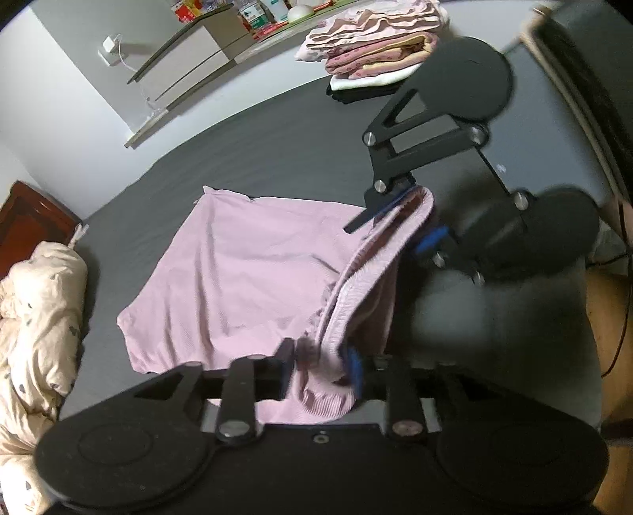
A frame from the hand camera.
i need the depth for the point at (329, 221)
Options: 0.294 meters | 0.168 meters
0.294 meters

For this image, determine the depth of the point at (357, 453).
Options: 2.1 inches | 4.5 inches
2.1 inches

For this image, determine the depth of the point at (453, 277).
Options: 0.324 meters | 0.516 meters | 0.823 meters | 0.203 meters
0.203 meters

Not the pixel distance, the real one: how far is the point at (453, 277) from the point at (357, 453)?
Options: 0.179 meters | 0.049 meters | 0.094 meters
0.179 meters

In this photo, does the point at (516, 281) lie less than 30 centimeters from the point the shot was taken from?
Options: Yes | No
Yes

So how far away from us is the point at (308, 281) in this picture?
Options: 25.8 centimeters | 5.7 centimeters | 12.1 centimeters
25.8 centimeters

